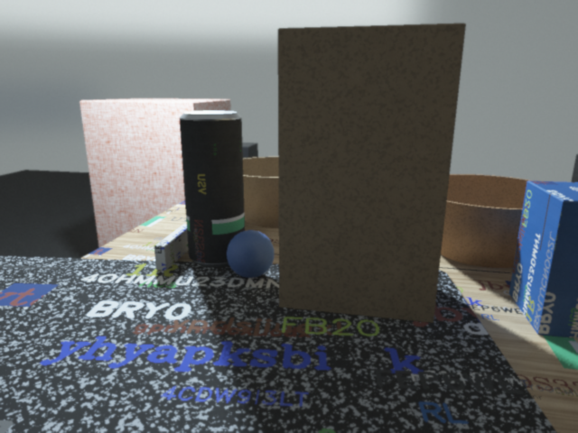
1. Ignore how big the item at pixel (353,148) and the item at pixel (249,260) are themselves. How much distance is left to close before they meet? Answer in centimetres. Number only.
1.6
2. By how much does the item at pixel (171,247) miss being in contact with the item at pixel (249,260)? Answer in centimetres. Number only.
5.6
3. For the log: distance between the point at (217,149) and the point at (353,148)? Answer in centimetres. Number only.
13.0
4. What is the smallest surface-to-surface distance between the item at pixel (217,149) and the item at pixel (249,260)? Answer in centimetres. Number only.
0.8
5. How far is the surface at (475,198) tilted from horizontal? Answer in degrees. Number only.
67
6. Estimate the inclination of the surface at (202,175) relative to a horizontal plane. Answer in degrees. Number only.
90
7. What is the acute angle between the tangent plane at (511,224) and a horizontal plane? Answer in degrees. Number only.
77
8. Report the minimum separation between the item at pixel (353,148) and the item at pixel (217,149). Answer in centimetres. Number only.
5.4
